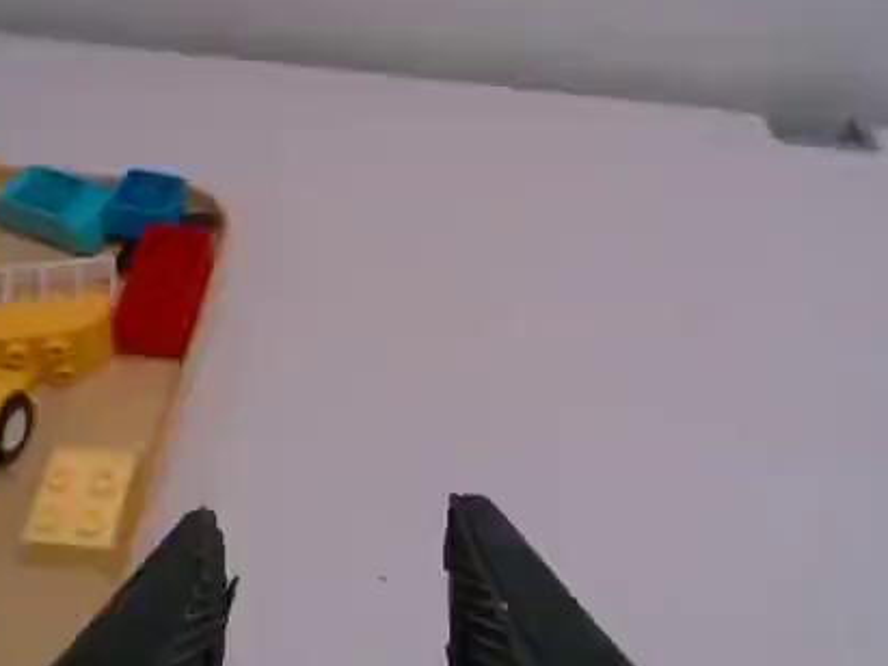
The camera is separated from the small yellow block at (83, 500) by 12 inches.
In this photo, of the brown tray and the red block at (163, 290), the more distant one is the red block.
